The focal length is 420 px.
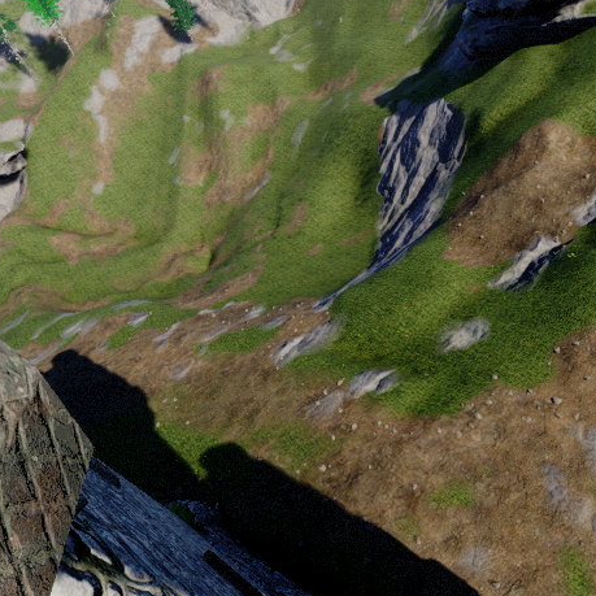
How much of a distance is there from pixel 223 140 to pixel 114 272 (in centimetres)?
2256

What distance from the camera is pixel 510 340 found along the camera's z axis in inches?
724

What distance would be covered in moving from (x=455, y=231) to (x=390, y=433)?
15048 mm

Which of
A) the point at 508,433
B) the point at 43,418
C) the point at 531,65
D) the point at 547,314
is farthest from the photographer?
the point at 531,65

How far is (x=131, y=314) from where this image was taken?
121 feet

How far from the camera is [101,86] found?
2654 inches

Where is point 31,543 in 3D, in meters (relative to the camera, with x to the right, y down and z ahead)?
(-1.11, 1.04, 1.76)

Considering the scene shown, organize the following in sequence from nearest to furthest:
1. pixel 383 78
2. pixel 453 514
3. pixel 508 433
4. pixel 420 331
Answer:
pixel 453 514 → pixel 508 433 → pixel 420 331 → pixel 383 78

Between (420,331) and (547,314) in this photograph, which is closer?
(547,314)

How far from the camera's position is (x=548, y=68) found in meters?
29.0

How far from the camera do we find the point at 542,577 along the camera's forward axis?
1153 cm

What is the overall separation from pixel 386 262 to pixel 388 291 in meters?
4.89

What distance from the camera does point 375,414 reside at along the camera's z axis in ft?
60.6

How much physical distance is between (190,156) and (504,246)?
48261mm

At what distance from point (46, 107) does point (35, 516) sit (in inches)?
3104

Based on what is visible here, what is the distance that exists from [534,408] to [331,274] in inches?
851

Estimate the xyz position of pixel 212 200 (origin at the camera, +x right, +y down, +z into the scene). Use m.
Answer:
(-10.88, -12.41, 56.82)

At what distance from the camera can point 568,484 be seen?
13.1m

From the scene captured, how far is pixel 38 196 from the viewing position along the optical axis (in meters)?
61.9

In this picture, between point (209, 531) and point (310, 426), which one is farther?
point (310, 426)

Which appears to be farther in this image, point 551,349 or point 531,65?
point 531,65

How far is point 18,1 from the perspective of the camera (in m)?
78.9

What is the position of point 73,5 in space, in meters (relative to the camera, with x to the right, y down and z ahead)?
(-36.44, -47.59, 76.68)
